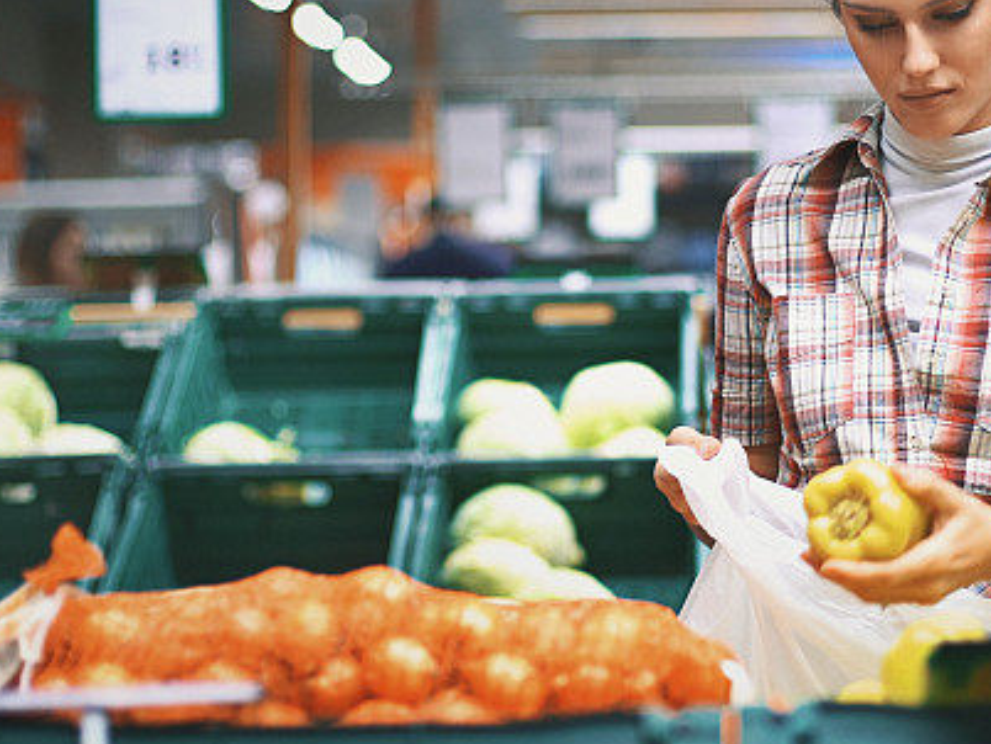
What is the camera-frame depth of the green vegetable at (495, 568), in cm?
347.5
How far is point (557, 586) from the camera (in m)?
3.490
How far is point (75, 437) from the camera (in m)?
3.896
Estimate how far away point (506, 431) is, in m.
3.936
